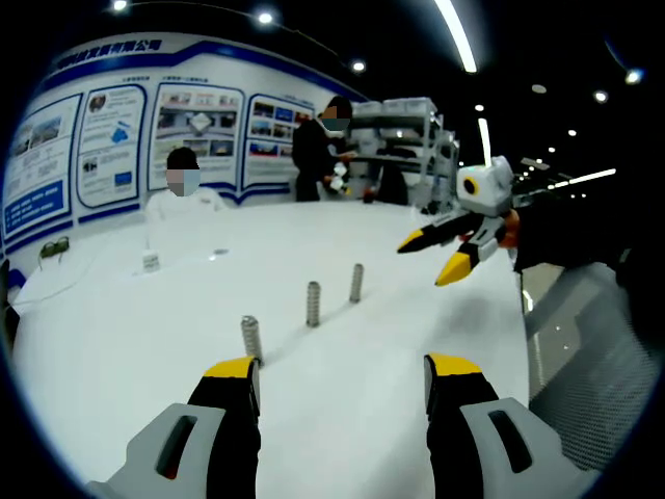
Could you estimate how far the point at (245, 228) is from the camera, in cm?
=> approximately 65.8 cm
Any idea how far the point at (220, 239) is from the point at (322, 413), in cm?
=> approximately 51.9 cm
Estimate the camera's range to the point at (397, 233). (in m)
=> approximately 0.766 m
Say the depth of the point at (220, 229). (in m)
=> approximately 0.626 m
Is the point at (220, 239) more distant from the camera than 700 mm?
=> no
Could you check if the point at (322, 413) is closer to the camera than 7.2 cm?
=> no
